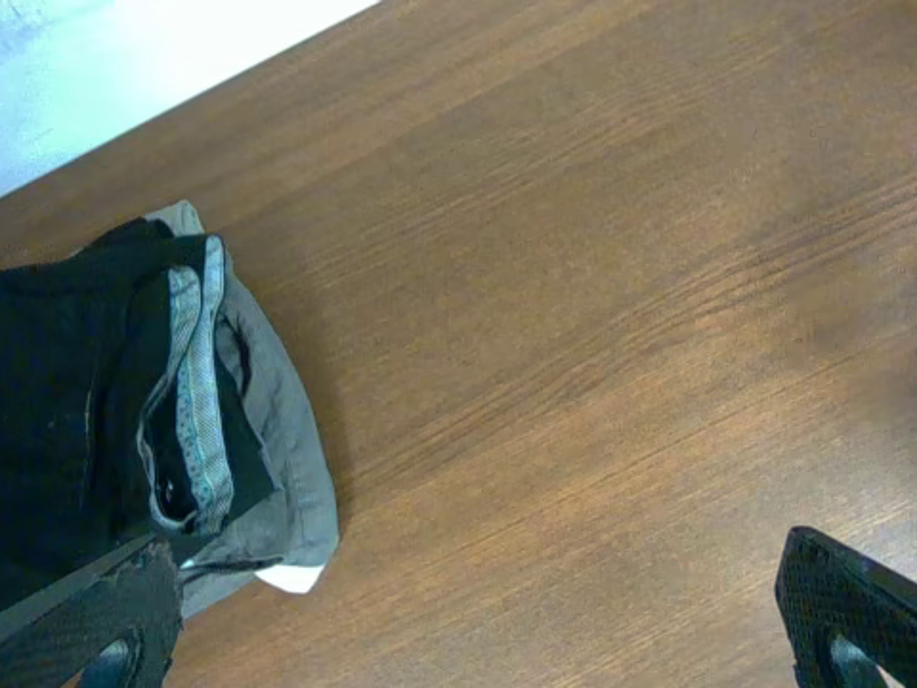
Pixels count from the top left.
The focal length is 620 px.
Question: gripper pushed 20 inches where it points... still short of the spot at 285,476?
Answer: no

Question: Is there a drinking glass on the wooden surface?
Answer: No, there is no drinking glass in view.

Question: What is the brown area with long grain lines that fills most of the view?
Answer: A wooden surface

Question: Align with the spot at 285,476: left or right?
Answer: left

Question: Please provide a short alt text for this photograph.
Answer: Folded dark and grey fabric on a wooden surface, between gripper fingers

